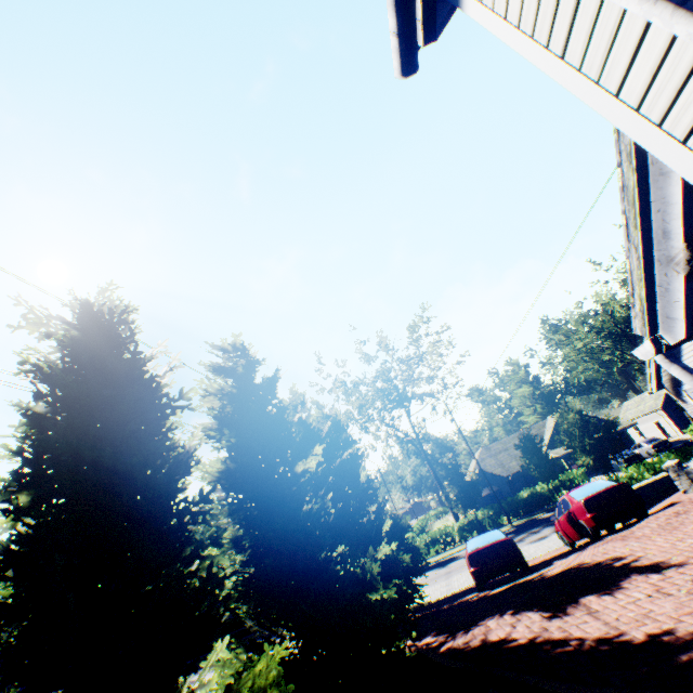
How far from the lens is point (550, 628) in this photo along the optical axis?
640 cm

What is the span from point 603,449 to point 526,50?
25146mm

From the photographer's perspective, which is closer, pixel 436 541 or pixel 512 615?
pixel 512 615

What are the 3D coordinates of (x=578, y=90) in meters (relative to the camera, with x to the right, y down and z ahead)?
(1.52, -1.67, 2.27)

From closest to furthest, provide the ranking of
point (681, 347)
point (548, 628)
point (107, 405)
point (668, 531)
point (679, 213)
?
point (679, 213) → point (107, 405) → point (548, 628) → point (668, 531) → point (681, 347)

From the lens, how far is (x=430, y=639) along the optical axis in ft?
29.0

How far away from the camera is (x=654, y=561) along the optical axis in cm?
720

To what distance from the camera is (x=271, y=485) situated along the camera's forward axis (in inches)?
380

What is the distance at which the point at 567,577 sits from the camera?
330 inches

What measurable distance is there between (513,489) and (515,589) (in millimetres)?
37031

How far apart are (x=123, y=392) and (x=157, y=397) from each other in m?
0.51

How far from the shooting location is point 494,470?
43.8m

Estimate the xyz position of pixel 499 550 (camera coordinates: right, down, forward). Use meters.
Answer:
(5.20, 6.92, 11.75)

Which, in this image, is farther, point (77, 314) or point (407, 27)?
point (77, 314)

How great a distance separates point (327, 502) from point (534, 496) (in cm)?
2929

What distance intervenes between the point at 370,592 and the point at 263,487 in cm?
392

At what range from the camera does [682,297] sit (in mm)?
2361

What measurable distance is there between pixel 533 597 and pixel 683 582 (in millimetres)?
3201

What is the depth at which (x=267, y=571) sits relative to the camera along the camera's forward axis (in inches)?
335

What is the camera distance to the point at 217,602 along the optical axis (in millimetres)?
4594

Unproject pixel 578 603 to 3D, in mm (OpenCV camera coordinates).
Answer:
(4601, 5094, 6863)

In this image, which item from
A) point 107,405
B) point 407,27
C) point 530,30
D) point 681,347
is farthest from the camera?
point 681,347

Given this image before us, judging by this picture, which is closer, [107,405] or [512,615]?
[107,405]
